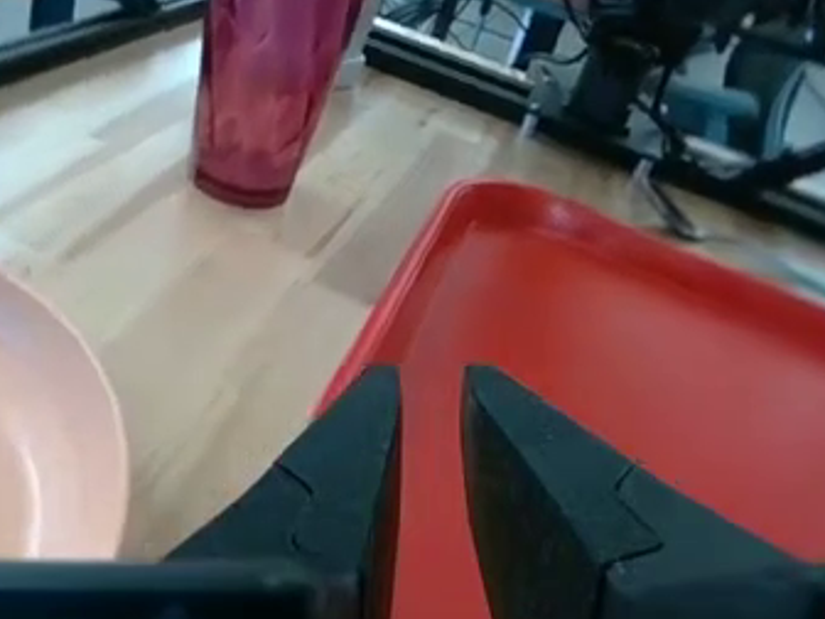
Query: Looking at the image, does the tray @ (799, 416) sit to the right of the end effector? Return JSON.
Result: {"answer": true}
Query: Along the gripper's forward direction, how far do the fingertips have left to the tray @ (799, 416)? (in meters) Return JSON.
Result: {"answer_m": 0.29}
